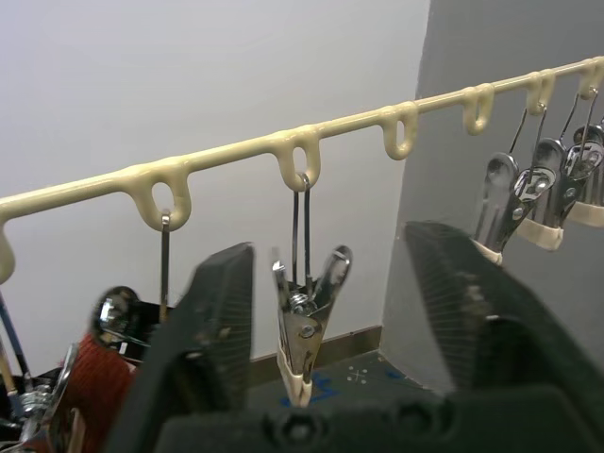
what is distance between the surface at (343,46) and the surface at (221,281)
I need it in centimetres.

About 79.5 centimetres

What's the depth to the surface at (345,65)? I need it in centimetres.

About 79.3 centimetres

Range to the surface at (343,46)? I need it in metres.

About 0.773 metres

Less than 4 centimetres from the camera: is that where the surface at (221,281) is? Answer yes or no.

No

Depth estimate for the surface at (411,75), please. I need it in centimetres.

About 86.6 centimetres

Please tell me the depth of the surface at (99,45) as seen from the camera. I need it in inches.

About 23.9 inches

